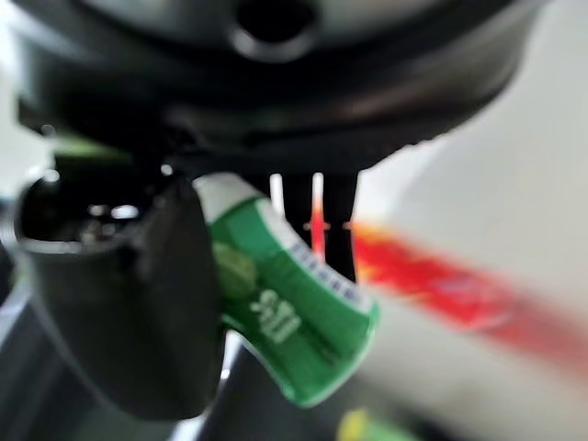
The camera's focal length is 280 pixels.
What's the distance from my viewpoint to the spot at (290, 348), in cm? Answer: I'd estimate 7.8 cm.
How far from the camera would you say the spot at (385, 108) is, in cm? Answer: Roughly 5.0 cm from the viewpoint.
how far is it the spot at (218, 195) to the spot at (505, 307)
[cm] Answer: They're about 18.4 cm apart.
distance from camera to the spot at (253, 348), in cm? Answer: Roughly 8.9 cm.
what's the gap in depth from the spot at (218, 195) to the spot at (505, 307)
[cm] Answer: Roughly 8.9 cm.
i need the depth for the spot at (282, 263)
[cm] Answer: 8.0 cm.
Along the viewing direction, how far away is the spot at (215, 330), in cm? Answer: I'd estimate 7.4 cm.
What is the distance between the spot at (215, 330) and the spot at (290, 348), measured point to point, in cm? Answer: About 2.1 cm, straight-line.
